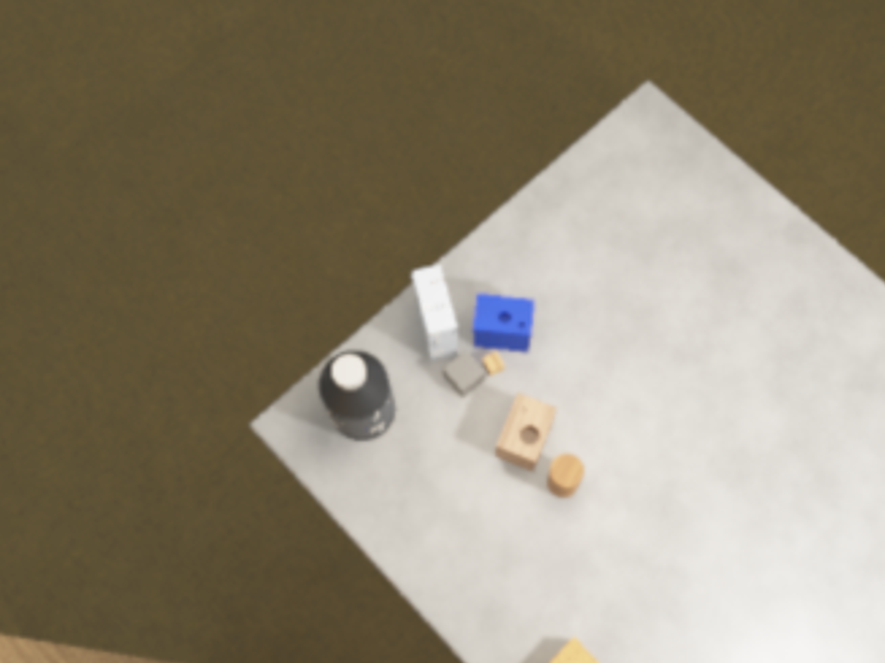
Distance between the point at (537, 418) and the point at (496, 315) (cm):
11.5
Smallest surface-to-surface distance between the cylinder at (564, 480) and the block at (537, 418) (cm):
1.5
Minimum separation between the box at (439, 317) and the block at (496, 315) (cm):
1.8
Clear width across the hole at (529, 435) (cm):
2.1
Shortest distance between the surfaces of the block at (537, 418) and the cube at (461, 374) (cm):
4.3
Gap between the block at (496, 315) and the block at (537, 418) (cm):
6.0
